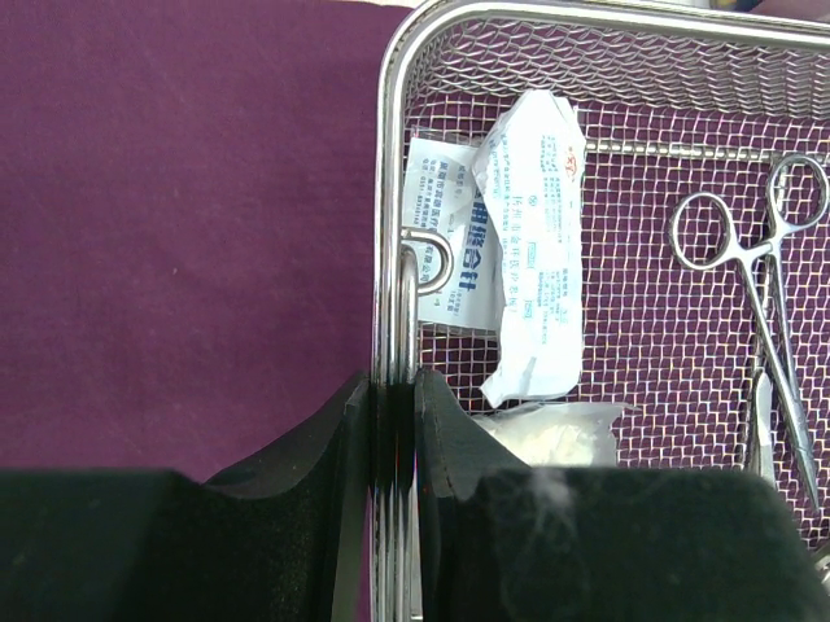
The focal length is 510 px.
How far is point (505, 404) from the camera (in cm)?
19.3
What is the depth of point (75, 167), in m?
0.171
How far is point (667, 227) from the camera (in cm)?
20.0
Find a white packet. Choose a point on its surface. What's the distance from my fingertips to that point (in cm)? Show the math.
Where the fingertips would meet: pixel (395, 381), depth ≈ 14.9 cm
White packet: pixel (528, 165), depth ≈ 17.2 cm
Ahead = object depth - fingertip depth = 17.2 - 14.9 = 2.3 cm
Right of the fingertips ≈ 4.4 cm
Down from the fingertips ≈ -7.0 cm
Total distance = sqrt(ahead^2 + right^2 + down^2) = sqrt(2.3^2 + 4.4^2 + (-7.0)^2) = 8.6 cm
